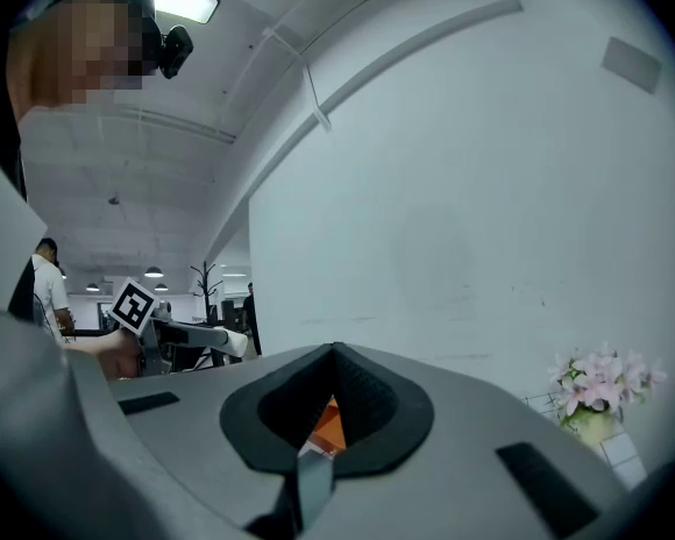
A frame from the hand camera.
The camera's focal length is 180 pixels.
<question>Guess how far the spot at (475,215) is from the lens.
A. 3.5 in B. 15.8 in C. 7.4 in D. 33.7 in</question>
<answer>B</answer>
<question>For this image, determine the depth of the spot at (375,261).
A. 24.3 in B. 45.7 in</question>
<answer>A</answer>
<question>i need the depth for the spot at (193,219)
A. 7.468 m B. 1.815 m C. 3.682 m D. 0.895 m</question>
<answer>C</answer>
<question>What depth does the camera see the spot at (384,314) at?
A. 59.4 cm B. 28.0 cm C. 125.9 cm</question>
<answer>A</answer>
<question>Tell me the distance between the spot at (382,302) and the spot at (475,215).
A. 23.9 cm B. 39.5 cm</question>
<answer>B</answer>
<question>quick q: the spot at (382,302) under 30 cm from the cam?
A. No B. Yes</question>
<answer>A</answer>
